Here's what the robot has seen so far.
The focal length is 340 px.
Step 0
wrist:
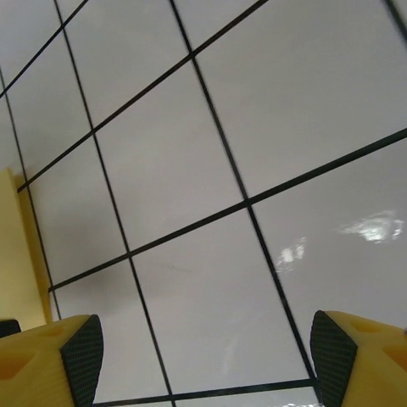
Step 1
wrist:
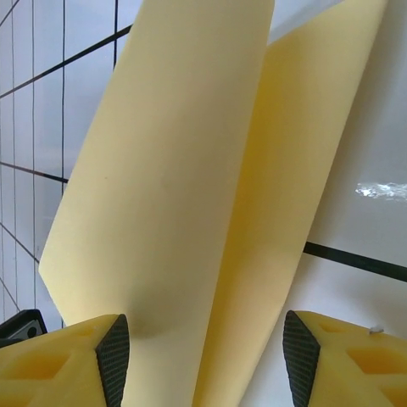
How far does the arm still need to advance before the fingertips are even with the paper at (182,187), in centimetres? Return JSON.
{"value_cm": 2.3}
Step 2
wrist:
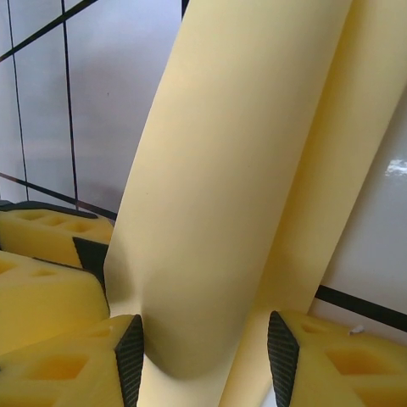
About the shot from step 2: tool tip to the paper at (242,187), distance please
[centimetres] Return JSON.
{"value_cm": 4.4}
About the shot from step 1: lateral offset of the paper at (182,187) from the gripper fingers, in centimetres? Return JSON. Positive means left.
{"left_cm": 0.7}
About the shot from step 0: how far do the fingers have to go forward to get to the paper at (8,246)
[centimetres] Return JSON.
{"value_cm": 20.8}
